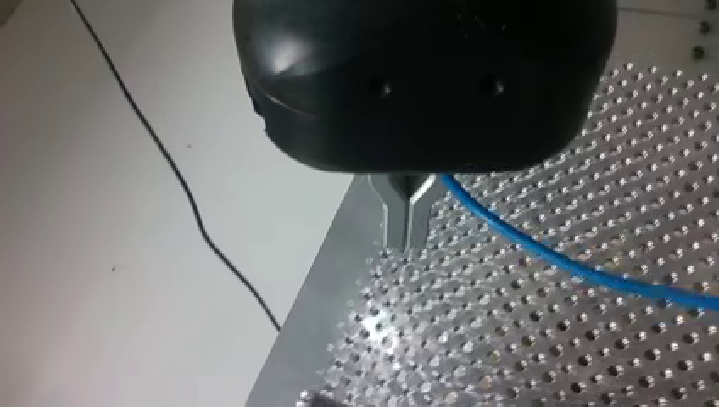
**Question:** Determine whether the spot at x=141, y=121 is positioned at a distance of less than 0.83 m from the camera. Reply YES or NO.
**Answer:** NO

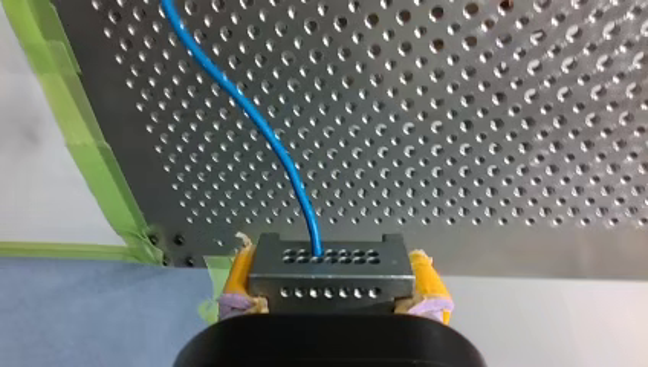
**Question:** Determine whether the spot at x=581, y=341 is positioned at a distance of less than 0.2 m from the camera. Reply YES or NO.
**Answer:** NO

